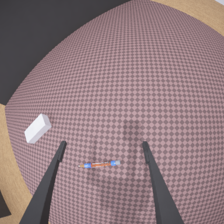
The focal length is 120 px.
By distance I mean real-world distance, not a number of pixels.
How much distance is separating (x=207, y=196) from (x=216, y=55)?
0.401m

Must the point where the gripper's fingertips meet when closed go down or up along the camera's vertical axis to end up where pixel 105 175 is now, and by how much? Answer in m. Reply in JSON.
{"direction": "down", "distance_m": 0.105}

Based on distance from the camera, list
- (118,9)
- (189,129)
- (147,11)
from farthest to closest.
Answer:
1. (118,9)
2. (147,11)
3. (189,129)

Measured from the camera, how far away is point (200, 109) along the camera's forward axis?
8.42 inches

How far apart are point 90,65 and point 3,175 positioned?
235.9 cm

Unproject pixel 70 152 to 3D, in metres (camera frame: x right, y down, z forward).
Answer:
(-0.102, 0.099, 0.262)

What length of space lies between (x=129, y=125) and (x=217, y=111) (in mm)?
225

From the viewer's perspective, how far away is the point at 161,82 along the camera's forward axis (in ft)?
0.837

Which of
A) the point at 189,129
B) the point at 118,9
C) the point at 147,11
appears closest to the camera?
the point at 189,129

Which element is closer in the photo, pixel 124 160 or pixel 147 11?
pixel 124 160

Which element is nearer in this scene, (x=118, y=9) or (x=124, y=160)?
(x=124, y=160)

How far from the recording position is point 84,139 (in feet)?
0.861

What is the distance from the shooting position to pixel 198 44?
0.845 feet

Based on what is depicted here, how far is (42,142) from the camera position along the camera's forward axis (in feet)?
0.952

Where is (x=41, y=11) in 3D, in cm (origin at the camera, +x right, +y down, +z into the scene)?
(-27.4, -38.6, 26.7)

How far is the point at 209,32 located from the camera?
0.849 ft

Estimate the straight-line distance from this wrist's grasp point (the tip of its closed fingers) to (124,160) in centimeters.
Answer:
13.0

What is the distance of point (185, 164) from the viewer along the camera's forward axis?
0.193 meters

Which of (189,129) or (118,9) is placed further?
(118,9)

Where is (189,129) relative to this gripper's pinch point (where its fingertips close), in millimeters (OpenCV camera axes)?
(177, 3, 88)

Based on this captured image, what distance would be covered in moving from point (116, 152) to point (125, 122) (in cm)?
6.7

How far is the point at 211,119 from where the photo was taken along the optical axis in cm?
20.0

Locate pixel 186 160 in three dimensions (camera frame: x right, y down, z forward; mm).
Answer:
(156, 102, 195)

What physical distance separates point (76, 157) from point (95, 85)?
0.616ft

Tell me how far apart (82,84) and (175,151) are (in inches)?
11.10

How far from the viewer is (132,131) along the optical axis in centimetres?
24.1
